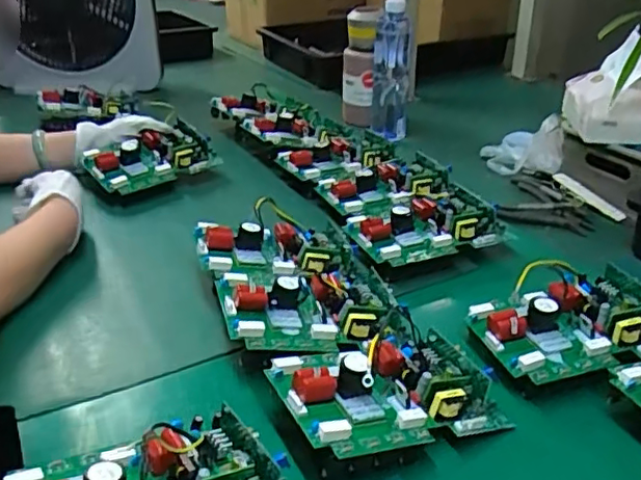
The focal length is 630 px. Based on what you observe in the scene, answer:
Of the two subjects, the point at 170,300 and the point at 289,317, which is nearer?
the point at 289,317

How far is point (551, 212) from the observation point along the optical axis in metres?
0.846

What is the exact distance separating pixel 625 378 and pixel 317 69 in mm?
1102

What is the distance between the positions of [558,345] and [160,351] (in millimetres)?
364

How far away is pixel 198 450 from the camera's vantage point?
1.487ft

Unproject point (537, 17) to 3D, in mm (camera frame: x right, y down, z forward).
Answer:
(533, -547, 1527)

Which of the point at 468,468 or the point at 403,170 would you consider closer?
the point at 468,468

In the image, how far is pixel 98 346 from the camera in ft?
1.969

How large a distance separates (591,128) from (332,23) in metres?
1.138

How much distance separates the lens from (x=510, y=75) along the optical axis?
1.526 m

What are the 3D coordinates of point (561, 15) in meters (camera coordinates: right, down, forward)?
(0.631, -0.589, 1.627)

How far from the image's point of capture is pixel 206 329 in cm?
62.0

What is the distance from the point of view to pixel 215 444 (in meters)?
0.462

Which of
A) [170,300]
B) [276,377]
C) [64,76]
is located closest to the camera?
[276,377]

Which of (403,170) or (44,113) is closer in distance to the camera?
(403,170)

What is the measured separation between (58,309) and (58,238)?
0.077 metres

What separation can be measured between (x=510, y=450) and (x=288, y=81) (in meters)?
1.105

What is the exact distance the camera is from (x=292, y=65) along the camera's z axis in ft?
4.952

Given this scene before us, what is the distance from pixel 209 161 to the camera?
3.075 feet

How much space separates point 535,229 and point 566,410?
13.41 inches

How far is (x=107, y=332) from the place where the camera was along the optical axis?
617 mm

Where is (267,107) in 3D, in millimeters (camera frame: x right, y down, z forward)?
(-99, -248, 1166)

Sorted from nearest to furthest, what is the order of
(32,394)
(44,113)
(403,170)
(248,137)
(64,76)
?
(32,394)
(403,170)
(248,137)
(44,113)
(64,76)
